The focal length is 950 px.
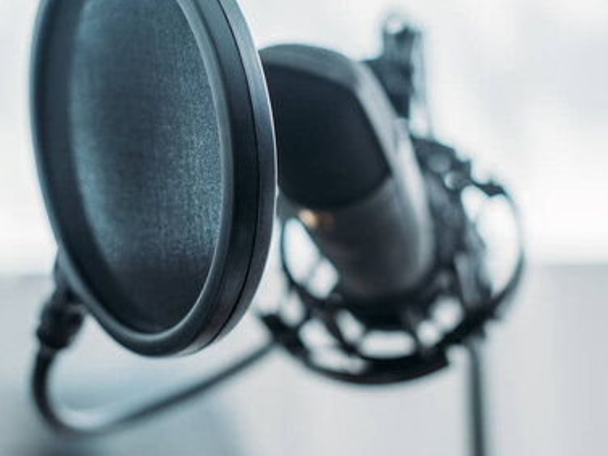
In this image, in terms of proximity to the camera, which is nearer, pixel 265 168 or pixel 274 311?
pixel 265 168

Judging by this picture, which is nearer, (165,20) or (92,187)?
(165,20)

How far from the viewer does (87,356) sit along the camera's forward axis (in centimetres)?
162

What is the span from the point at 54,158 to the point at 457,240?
0.23m

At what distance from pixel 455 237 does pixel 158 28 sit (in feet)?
0.78

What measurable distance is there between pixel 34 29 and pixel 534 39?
3.94 ft

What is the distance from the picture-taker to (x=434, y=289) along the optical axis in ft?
1.78

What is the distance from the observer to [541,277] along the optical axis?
156cm

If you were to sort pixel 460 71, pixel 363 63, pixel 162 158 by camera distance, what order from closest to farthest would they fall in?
pixel 162 158 → pixel 363 63 → pixel 460 71

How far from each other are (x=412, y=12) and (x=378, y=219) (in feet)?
3.74

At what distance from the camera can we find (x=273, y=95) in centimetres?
41

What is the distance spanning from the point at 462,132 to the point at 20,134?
738 mm

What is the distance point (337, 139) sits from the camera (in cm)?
41

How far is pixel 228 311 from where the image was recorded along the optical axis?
332 millimetres

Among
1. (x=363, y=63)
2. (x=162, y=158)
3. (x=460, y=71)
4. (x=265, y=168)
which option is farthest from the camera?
(x=460, y=71)

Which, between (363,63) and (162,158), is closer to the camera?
(162,158)

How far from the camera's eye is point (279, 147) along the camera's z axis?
16.6 inches

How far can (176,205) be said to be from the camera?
38cm

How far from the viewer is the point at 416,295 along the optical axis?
1.76 ft

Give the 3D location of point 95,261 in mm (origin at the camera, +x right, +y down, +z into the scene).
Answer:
(-97, 16, 444)

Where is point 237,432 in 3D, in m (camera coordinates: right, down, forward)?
(-0.11, 0.35, 1.61)

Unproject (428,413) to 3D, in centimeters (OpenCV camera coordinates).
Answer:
(21, 31, 161)

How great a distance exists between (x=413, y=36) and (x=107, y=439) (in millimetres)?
1183
